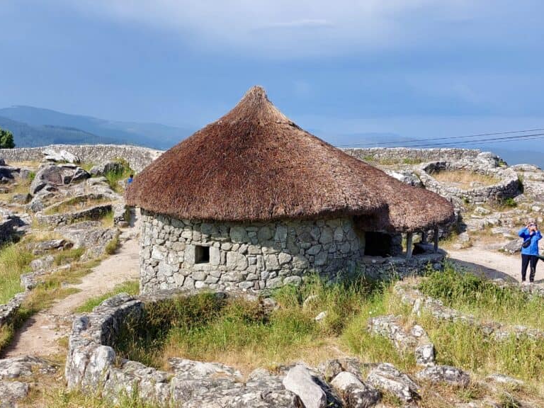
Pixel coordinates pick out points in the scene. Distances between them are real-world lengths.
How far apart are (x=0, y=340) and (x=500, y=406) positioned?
8.21 meters

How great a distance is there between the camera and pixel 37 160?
116ft

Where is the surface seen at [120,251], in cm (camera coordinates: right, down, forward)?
(-541, 168, 1572)

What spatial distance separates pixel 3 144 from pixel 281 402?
4749cm

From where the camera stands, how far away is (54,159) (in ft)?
109

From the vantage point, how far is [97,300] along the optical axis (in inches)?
414

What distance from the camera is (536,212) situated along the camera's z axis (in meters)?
17.7

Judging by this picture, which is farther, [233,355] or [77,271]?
[77,271]

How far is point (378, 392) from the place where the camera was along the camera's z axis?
476cm

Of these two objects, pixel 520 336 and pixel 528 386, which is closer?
pixel 528 386

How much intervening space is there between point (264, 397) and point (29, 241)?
1616 cm

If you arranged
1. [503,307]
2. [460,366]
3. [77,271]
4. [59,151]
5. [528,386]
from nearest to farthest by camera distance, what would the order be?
1. [528,386]
2. [460,366]
3. [503,307]
4. [77,271]
5. [59,151]

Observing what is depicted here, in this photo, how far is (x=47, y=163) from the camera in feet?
103

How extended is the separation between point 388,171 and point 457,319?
1657 cm

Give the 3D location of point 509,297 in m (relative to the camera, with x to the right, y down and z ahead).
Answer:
(4.46, 1.76, 8.50)

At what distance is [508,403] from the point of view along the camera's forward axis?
4679 millimetres

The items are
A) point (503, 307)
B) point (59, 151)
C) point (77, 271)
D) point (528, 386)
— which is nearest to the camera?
point (528, 386)

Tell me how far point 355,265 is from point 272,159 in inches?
119

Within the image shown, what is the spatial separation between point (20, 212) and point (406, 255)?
2095cm

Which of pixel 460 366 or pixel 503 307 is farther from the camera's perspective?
pixel 503 307

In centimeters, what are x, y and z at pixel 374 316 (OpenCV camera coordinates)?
(179, 197, 786)

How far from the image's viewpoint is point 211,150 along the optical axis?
31.7 ft

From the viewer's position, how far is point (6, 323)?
8.88 meters
